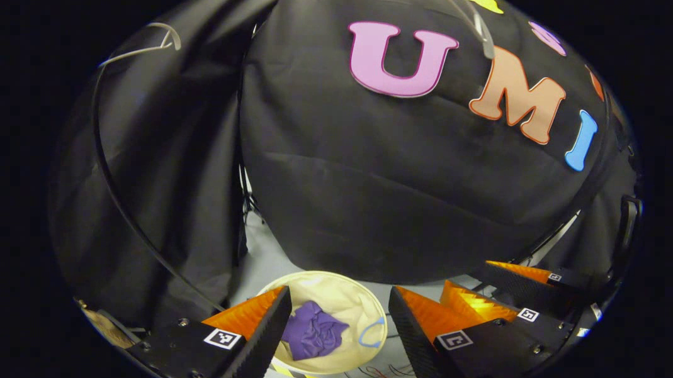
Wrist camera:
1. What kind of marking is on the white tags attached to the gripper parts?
The tags carry black-and-white square marker patterns.
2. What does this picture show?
A fisheye view shows black and orange gripper fingers near a round cream container holding a crumpled cloth, with black fabric and colorful letters behind.
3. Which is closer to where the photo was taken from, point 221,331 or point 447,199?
point 221,331
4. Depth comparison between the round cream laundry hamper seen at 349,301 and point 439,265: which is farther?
point 439,265
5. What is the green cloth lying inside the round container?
The cloth is purple, not green.
